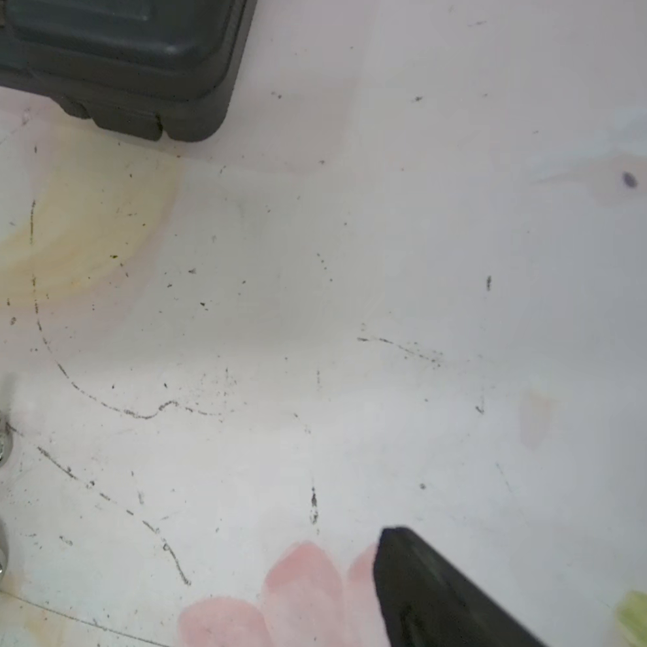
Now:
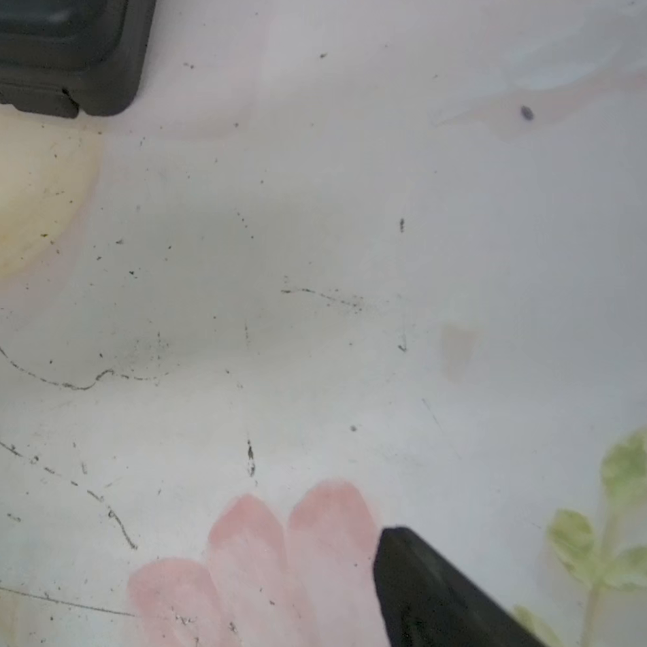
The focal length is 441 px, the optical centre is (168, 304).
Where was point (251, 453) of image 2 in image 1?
[314, 500]
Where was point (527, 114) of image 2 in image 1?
[630, 180]
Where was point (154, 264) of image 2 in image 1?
[227, 297]
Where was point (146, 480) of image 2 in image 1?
[204, 516]
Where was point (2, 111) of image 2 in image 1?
[79, 124]
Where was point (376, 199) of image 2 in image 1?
[464, 254]
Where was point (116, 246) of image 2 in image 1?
[188, 275]
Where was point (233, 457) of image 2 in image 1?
[295, 503]
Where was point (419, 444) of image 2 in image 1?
[489, 509]
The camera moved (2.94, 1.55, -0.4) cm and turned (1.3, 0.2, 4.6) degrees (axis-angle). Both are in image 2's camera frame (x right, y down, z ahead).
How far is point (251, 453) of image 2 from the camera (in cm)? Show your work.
Match in image 1: (314, 500)
Lens distortion: small, but non-square pixels can throw off triangulation
Depth by eye: about 17.5 cm
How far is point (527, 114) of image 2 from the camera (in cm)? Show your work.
Match in image 1: (630, 180)
Lens distortion: small, but non-square pixels can throw off triangulation
Depth by eye: about 17.1 cm
